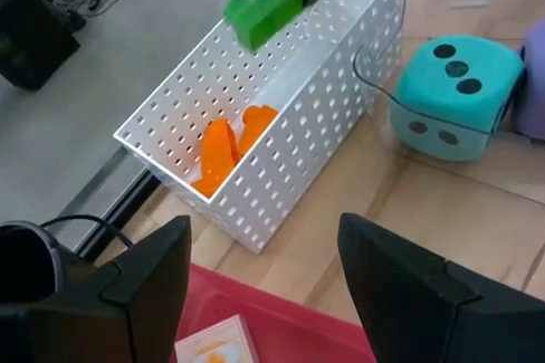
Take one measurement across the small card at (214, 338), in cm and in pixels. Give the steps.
True size ≈ 6.0 cm
Endpoints: (183, 338), (250, 338)
Size in the image = 250 - 183 = 67 px
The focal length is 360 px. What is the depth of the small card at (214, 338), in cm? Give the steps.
Distance = focal length * true size / size in the image = 360 * 6.0 / 67 = 32.2 cm
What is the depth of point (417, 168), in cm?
35.1
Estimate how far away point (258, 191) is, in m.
0.31
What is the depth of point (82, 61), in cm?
241.8
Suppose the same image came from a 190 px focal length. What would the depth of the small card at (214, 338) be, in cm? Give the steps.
Distance = focal length * true size / size in the image = 190 * 6.0 / 67 = 17.0 cm
